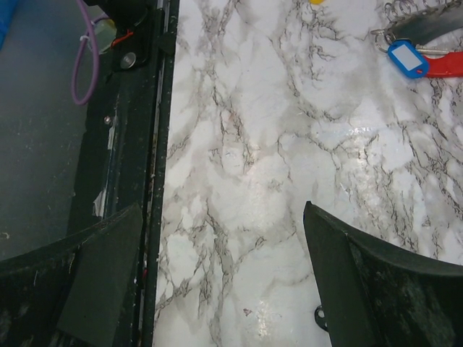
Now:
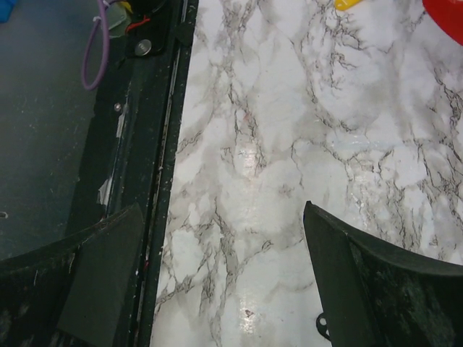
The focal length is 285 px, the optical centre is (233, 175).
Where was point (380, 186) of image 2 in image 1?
[368, 172]
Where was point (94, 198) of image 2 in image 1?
[90, 210]
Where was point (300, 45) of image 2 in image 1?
[279, 41]
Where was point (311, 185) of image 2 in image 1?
[299, 177]
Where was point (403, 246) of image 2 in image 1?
[395, 230]
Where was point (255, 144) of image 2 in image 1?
[242, 142]
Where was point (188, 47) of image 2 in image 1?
[172, 55]
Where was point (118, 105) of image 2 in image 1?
[108, 118]
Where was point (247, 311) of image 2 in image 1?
[245, 309]
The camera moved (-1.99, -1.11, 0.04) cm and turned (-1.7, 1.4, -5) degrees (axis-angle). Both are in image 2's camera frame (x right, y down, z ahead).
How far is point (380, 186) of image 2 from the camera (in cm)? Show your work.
Same point in image 1: (368, 172)
Lens distortion: small
With the camera's turn undone = (368, 172) rotated by (1.7, -1.4, 5) degrees = (360, 175)
Shift in x = 360 - 380 = -20 px
Pixels from centre = 360 - 233 = 127 px
Depth = (focal length * move right - pixels from centre * move ahead) / shift = (285 * (-1.99) - 127 * 0.04) / (-20) = (-567.15 - 5.08) / (-20) = -572.23 / (-20) = 28.6 cm
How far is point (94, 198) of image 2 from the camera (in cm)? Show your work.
Same point in image 1: (90, 210)
Lens distortion: small
With the camera's turn undone = (90, 210) rotated by (1.7, -1.4, 5) degrees = (79, 189)
Shift in x = 79 - 94 = -15 px
Pixels from centre = 79 - 233 = -154 px
Depth = (focal length * move right - pixels from centre * move ahead) / shift = (285 * (-1.99) - (-154) * 0.04) / (-15) = (-567.15 - (-6.16)) / (-15) = -560.99 / (-15) = 37.4 cm
